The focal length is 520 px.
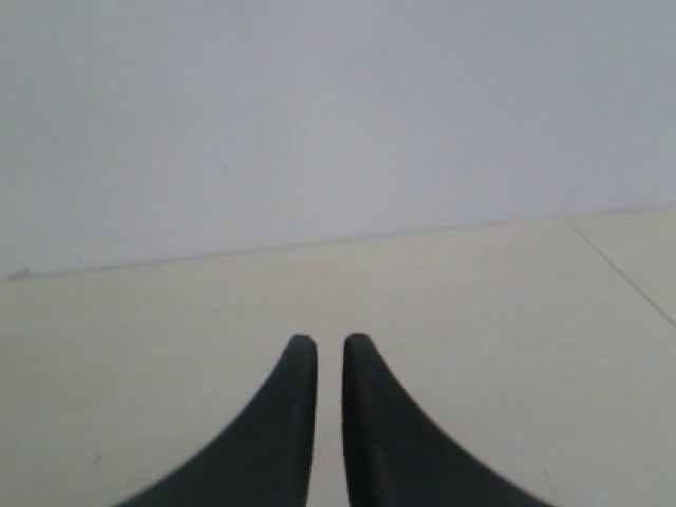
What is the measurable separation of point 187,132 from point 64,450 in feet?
0.885

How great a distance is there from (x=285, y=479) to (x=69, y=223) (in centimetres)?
50.8

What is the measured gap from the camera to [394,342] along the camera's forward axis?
0.457 metres

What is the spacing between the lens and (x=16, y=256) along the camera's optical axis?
20.26 inches

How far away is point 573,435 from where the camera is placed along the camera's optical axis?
378 mm

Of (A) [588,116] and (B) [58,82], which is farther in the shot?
(A) [588,116]

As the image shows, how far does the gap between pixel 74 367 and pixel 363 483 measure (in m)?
0.429

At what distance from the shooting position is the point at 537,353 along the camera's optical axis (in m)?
0.445

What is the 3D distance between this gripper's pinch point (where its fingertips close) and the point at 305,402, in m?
0.034

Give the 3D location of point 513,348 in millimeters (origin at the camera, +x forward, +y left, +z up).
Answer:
(452, -153, -101)

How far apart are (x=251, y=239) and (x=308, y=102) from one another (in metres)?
0.159

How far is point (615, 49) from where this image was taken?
1.619 feet

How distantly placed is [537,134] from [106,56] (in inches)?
16.08

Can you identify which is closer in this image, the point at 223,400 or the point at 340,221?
the point at 223,400

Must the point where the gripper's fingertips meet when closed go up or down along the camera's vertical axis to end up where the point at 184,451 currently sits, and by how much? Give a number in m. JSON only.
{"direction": "down", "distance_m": 0.122}

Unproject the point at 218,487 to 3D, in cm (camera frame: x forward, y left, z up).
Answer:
(6.2, 1.4, -3.0)

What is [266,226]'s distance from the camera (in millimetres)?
543

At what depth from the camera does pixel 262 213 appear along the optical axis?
21.02 inches

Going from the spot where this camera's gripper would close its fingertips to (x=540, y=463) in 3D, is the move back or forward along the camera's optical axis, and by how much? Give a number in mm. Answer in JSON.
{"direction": "forward", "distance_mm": 239}

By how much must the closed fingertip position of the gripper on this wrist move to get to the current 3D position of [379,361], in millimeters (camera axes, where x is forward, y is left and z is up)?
(-17, -9, 6)

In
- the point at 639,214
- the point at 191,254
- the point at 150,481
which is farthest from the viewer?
the point at 639,214

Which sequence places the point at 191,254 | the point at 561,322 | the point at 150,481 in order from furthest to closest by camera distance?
the point at 191,254
the point at 561,322
the point at 150,481

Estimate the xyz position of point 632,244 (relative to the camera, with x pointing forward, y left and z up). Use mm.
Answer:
(586, -330, -15)

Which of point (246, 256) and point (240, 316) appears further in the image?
point (246, 256)

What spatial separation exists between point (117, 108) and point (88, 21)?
71 millimetres

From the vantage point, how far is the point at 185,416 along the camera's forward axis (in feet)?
1.288

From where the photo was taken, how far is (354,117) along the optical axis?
1.610 feet
